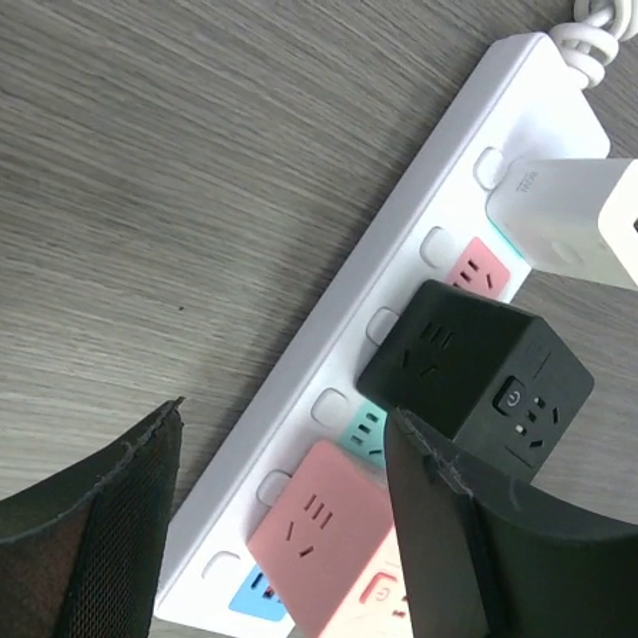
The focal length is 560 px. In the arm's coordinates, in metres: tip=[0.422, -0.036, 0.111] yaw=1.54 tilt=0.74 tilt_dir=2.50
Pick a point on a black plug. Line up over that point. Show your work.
Black plug: pixel (476, 376)
Going straight down, the gripper lands at: (180, 330)
Error right in the picture ≈ 0.082 m
Error up in the picture ≈ -0.007 m
Picture right, in the arm's axes = (cos(yaw), sin(yaw)) = (cos(1.54), sin(1.54)) = (0.031, 1.000)
Picture up, in the arm's axes = (-sin(yaw), cos(yaw)) = (-1.000, 0.031)
Move = error right × picture right + error up × picture up = 0.082 × (0.031, 1.000) + (-0.007) × (-1.000, 0.031) = (0.010, 0.082) m
Goal = tip + move = (0.422, -0.036) + (0.010, 0.082) = (0.432, 0.046) m
Length of the move = √(0.010² + 0.082²) = 0.083 m
Lined up already (within 0.02 m)? 0.083 ≥ 0.02, so no
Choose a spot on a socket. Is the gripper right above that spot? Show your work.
Socket: pixel (511, 100)
Going straight down, the gripper lands at: (180, 330)
Error right in the picture ≈ 0.138 m
Error up in the picture ≈ 0.092 m
Picture right, in the arm's axes = (cos(yaw), sin(yaw)) = (cos(1.54), sin(1.54)) = (0.031, 1.000)
Picture up, in the arm's axes = (-sin(yaw), cos(yaw)) = (-1.000, 0.031)
Move = error right × picture right + error up × picture up = 0.138 × (0.031, 1.000) + 0.092 × (-1.000, 0.031) = (-0.088, 0.141) m
Goal = tip + move = (0.422, -0.036) + (-0.088, 0.141) = (0.334, 0.105) m
Length of the move = √((-0.088)² + 0.141²) = 0.166 m
Lined up (within 0.02 m)? 0.166 ≥ 0.02, so no
